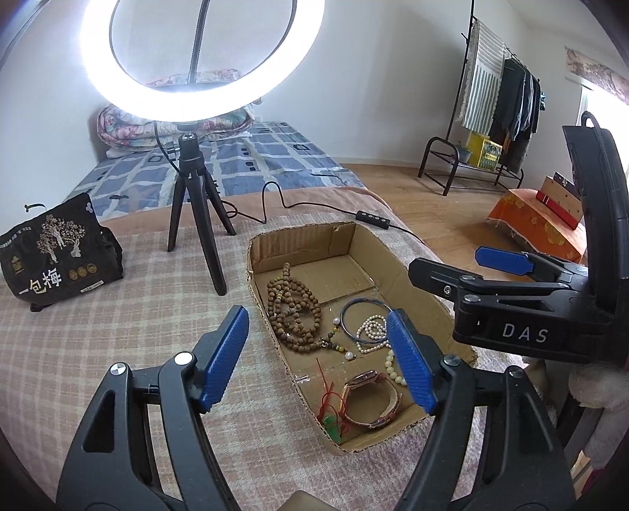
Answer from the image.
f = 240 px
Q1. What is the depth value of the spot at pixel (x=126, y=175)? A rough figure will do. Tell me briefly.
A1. Looks like 2 ft.

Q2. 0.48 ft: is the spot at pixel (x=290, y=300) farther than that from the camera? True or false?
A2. True.

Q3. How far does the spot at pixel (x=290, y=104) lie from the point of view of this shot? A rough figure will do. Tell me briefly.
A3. Close to 5 ft.

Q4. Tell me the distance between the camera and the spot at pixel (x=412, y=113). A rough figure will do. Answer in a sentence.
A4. I'd say 5 ft.

